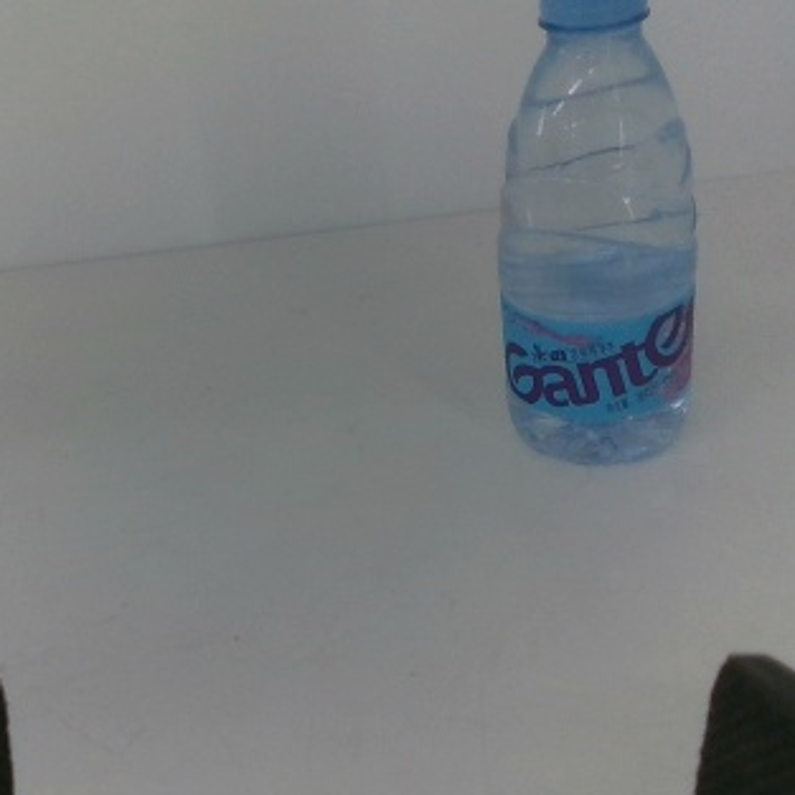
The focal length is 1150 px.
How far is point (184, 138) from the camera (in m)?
0.600
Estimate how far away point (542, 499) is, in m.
0.398
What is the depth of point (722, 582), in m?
0.349
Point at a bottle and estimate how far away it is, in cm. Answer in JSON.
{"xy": [600, 247], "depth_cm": 36.7}
